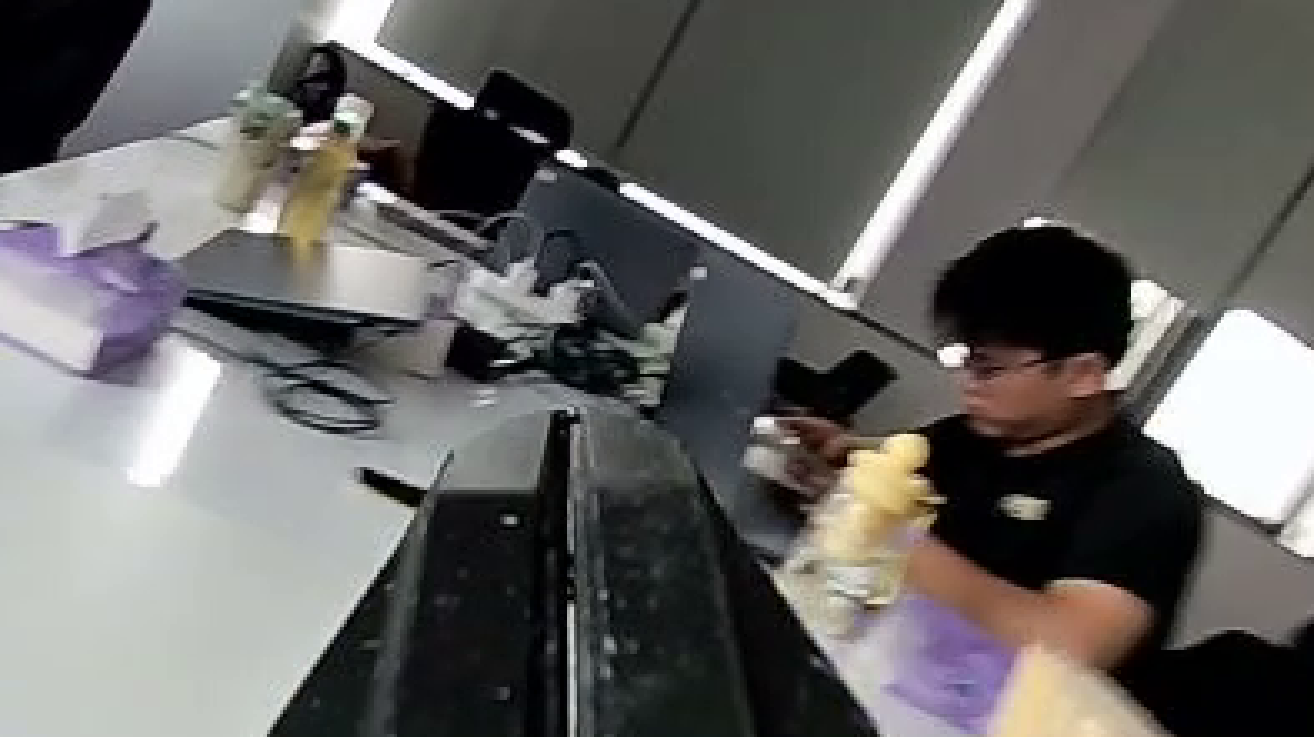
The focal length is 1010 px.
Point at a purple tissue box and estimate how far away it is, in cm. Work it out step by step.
Location: (95, 308)
Opposite edges: (40, 356), (91, 251)
Apparent span = √((91 - 40)² + (356 - 251)²) = 117 px
Actual span ≈ 7.3 cm
Depth = focal length · actual span / apparent span = 1010 · 7.3 / 117 = 63.0 cm
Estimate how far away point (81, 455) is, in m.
0.554
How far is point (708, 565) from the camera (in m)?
0.068
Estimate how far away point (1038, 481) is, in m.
1.216
